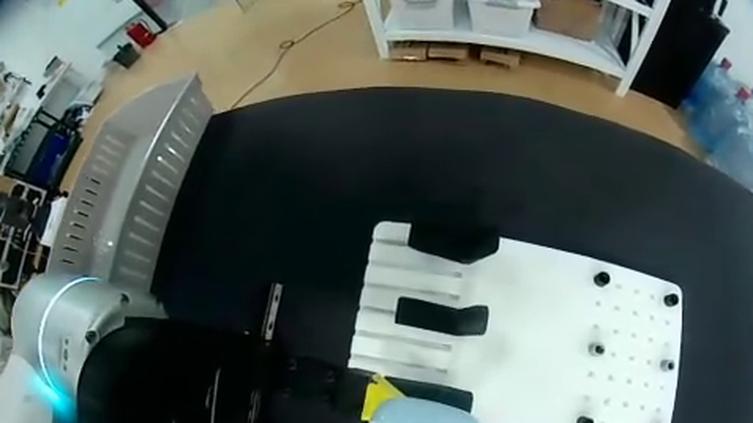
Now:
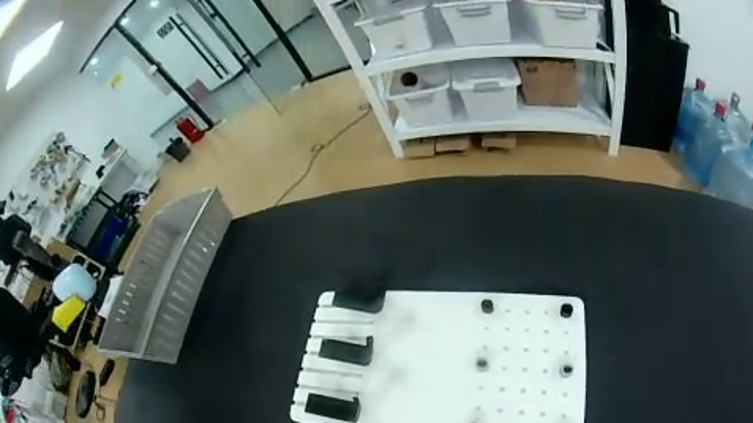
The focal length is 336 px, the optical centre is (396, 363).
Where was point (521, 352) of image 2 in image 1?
[629, 338]
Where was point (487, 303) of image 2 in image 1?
[603, 276]
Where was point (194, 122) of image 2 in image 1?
[147, 26]
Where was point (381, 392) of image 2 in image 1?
[478, 371]
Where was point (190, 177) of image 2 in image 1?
[139, 81]
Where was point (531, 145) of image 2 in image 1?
[534, 68]
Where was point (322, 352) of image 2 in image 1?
[399, 316]
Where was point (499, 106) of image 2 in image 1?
[509, 23]
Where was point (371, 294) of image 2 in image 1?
[467, 236]
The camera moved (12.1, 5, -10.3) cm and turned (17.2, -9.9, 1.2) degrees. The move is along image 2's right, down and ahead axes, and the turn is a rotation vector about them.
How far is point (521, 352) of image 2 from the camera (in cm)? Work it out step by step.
Same point in image 1: (629, 338)
Lens distortion: too large to triangulate
Depth by eye ≈ 29.7 cm
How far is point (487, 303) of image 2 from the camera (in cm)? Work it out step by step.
Same point in image 1: (603, 276)
Lens distortion: too large to triangulate
Depth by eye ≈ 31.2 cm
